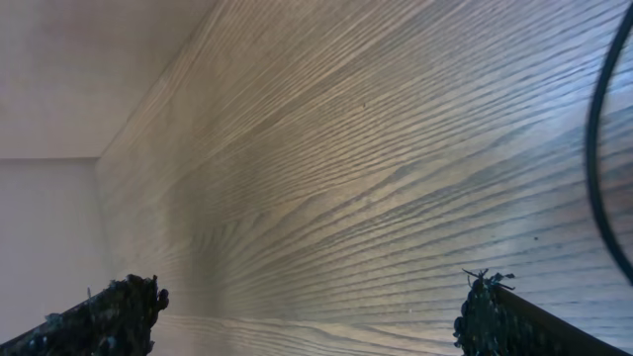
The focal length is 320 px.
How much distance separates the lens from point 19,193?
72.4cm

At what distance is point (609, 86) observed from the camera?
157 mm

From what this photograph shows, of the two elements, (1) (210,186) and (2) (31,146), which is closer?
(1) (210,186)

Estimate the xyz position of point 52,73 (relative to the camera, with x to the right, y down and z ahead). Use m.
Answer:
(-0.364, -0.144, 0.444)

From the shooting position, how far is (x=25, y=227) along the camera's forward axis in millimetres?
710

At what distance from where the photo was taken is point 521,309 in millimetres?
73

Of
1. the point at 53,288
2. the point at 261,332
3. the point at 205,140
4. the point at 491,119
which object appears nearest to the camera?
the point at 491,119

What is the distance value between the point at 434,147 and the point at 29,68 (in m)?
0.517

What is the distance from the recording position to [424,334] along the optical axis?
0.237 metres

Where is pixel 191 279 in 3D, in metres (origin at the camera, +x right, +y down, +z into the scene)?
(-0.190, 0.159, 0.497)

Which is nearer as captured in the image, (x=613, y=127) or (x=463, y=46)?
(x=613, y=127)

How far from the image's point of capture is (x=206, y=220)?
1.462 feet

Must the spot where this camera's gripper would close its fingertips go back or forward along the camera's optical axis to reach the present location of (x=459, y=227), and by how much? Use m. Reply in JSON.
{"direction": "forward", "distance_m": 0.118}

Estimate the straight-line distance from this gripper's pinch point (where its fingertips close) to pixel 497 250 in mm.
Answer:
155

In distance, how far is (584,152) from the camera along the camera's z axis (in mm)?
166

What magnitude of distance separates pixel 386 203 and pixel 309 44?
0.155 m

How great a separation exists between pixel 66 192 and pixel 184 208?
0.508m

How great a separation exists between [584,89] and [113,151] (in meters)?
0.796

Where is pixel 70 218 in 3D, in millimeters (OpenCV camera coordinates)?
(-590, 100, 771)

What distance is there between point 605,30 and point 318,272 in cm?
26.1

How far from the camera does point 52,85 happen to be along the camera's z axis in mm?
469

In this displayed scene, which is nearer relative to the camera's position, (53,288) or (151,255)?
(151,255)

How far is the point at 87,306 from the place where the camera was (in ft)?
0.230

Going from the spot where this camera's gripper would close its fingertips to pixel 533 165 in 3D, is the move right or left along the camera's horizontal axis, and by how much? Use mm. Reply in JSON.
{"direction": "right", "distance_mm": 125}

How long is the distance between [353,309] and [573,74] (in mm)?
229

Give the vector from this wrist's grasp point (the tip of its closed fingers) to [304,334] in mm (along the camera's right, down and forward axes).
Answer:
(-10, 128, 235)

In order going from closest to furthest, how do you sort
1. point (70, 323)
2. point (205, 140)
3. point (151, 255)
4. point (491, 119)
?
1. point (70, 323)
2. point (491, 119)
3. point (205, 140)
4. point (151, 255)
